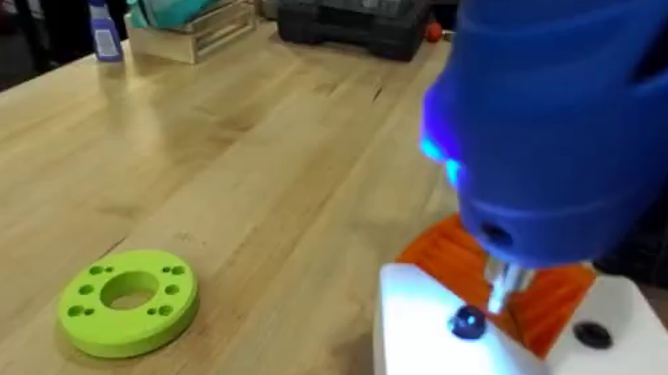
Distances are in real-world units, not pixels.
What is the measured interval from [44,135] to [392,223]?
0.393 meters

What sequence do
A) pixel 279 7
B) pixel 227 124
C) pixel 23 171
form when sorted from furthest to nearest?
pixel 279 7, pixel 227 124, pixel 23 171

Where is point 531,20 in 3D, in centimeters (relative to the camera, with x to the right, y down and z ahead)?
(4.0, -3.4, 9.8)

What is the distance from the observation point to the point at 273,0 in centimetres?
89.2

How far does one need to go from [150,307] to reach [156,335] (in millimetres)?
21

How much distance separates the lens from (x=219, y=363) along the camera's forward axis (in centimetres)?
32.2

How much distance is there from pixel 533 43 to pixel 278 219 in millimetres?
367

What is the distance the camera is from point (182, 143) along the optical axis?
1.807 feet

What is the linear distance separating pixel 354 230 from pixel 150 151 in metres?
0.247

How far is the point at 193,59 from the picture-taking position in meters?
0.732

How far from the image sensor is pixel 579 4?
9.2cm

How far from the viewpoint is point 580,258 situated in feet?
0.407

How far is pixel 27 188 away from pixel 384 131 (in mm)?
378

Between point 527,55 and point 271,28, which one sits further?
point 271,28

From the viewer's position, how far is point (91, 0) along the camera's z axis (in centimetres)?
68.8

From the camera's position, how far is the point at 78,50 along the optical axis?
2.465m

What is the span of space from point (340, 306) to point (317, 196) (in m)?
0.142

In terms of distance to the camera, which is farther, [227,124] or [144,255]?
[227,124]

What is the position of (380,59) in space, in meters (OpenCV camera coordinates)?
(0.075, -0.207, 0.795)

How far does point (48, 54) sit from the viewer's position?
259.1cm

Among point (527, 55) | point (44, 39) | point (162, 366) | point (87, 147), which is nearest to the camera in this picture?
point (527, 55)

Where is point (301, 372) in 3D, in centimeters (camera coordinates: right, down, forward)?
(-2.2, 12.3, 31.9)

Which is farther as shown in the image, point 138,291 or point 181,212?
point 181,212
